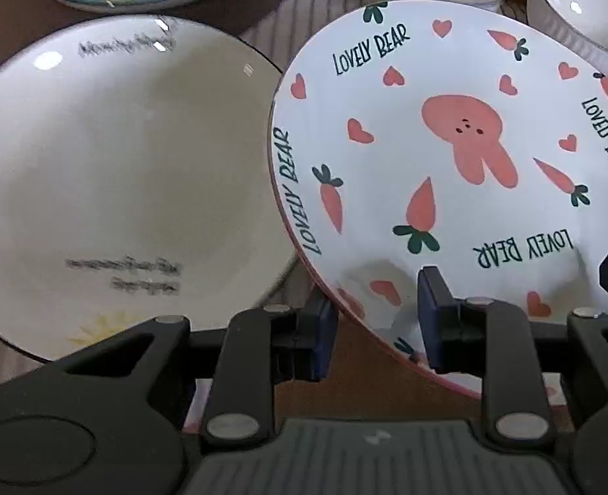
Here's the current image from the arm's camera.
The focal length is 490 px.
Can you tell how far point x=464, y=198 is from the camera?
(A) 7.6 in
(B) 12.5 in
A
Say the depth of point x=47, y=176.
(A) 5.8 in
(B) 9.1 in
B
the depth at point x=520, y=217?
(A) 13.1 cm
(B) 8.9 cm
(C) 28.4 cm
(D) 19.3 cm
D
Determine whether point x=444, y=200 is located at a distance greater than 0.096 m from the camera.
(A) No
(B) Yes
B
